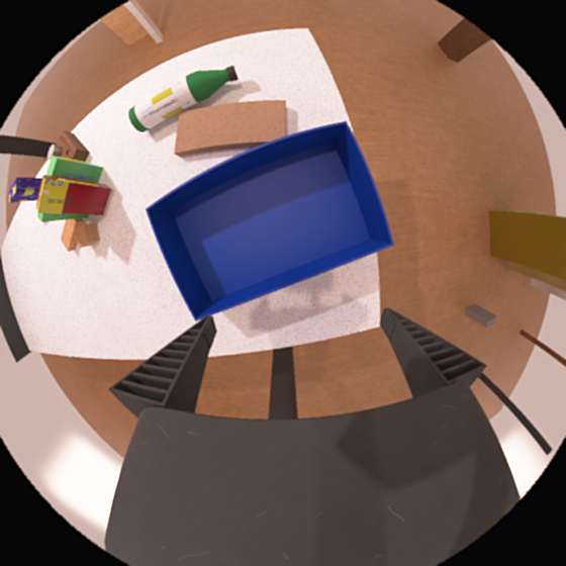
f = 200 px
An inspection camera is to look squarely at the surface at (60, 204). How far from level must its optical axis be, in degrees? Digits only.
13
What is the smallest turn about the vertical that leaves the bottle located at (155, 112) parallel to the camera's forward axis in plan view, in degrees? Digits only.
74
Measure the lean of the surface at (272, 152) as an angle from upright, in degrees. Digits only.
0
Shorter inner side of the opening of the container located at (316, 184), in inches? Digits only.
6.3
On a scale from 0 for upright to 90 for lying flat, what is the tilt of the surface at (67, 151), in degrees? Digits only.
90
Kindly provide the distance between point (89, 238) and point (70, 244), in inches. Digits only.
3.9
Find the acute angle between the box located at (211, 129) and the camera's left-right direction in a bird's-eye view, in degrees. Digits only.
1
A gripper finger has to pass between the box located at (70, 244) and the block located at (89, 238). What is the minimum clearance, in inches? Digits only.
1.1
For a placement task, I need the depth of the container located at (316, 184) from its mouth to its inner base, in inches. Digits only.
2.7
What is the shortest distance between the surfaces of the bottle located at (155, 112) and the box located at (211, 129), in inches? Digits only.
0.3
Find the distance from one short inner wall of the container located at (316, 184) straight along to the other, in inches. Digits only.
10.7
